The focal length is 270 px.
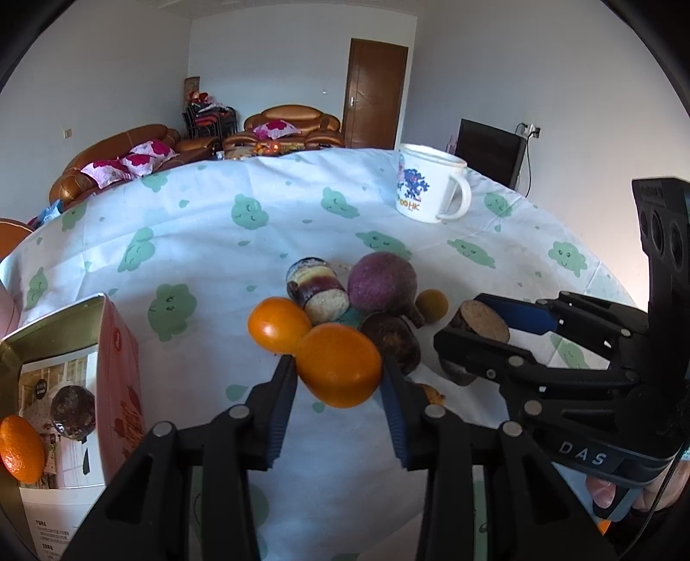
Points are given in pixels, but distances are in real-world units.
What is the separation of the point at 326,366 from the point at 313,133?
3518mm

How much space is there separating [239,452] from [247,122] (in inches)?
158.39

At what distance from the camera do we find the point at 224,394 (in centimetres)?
13.8

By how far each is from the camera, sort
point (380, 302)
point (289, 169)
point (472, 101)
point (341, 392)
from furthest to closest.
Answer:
point (472, 101), point (289, 169), point (380, 302), point (341, 392)

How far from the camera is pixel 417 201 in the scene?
1.072 ft

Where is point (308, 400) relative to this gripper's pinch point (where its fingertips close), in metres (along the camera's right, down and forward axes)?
(-0.017, 0.026, 0.013)

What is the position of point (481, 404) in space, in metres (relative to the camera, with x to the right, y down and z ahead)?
(0.095, 0.073, 0.145)

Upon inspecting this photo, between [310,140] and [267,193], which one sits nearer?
[267,193]

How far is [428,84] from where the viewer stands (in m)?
2.408

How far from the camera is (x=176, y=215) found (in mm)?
269

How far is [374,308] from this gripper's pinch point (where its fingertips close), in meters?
0.052

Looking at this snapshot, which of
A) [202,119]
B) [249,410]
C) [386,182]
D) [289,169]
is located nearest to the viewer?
[249,410]

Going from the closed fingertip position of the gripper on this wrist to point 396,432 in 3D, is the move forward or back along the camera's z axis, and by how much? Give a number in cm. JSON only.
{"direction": "back", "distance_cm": 5.0}

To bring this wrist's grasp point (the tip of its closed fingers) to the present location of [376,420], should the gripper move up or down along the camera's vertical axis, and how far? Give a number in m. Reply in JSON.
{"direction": "down", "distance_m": 0.036}

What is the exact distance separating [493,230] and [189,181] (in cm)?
43.1

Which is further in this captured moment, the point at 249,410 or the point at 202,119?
the point at 202,119

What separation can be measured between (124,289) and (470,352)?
0.283 metres

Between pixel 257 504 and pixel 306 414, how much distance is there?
0.193ft

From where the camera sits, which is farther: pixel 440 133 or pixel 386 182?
pixel 440 133

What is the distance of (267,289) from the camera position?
0.690 ft

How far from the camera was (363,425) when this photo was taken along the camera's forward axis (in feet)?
0.441

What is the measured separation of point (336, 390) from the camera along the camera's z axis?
100 mm

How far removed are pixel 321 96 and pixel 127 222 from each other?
4.065 m

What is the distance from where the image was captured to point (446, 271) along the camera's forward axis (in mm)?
254

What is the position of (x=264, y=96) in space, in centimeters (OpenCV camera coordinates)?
(-110.7, -299.0, 302.5)

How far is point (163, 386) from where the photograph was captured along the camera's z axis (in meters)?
0.134

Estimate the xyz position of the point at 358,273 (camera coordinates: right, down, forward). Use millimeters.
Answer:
(14, -14, 175)
